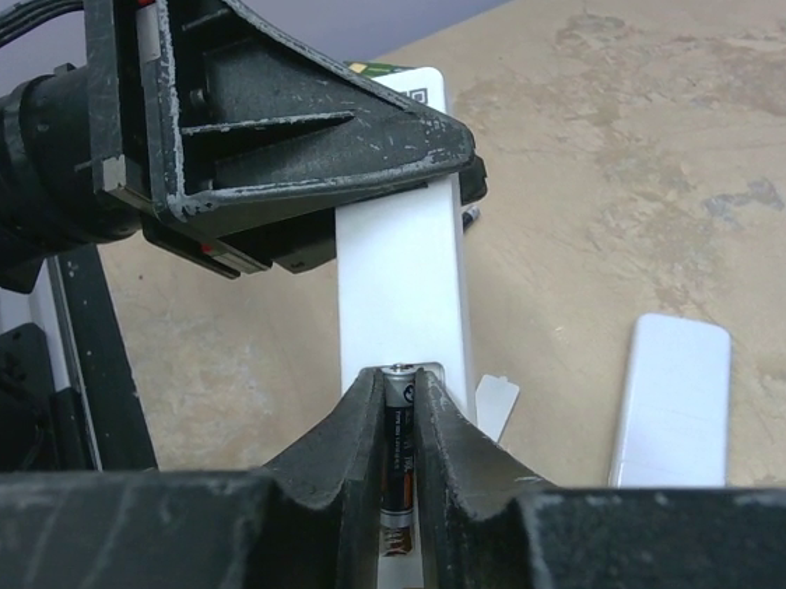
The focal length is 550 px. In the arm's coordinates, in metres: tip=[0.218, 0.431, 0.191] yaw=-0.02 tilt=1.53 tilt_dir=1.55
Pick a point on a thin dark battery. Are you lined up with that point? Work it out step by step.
Thin dark battery: pixel (397, 486)
Going straight down, the gripper lands at: (398, 382)
Gap right in the image ≈ -0.001 m
Gap up in the image ≈ -0.025 m
Image right, in the arm's axes = (cos(yaw), sin(yaw)) = (cos(-0.02), sin(-0.02)) = (1.000, -0.020)
Image up, in the arm's axes = (-sin(yaw), cos(yaw)) = (0.020, 1.000)
Move = gap right * image right + gap up * image up = -0.001 * (1.000, -0.020) + (-0.025) * (0.020, 1.000) = (-0.002, -0.025) m
Target = tip + move = (0.218, 0.431) + (-0.002, -0.025) = (0.216, 0.406) m
Length of the move = sqrt((-0.002)^2 + (-0.025)^2) = 0.025 m
Lined up (within 0.02 m)? 0.025 >= 0.02, so no
